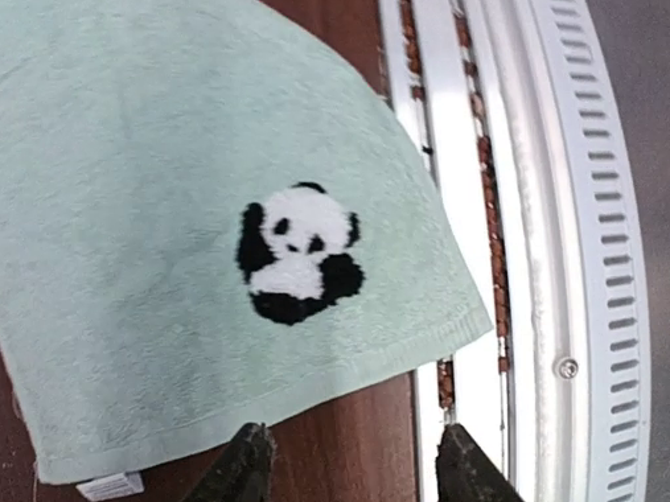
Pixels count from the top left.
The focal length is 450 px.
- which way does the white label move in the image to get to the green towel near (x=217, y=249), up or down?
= up
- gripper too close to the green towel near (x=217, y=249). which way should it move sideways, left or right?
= right
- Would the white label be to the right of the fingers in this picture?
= No.
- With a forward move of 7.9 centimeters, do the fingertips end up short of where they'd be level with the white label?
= No.
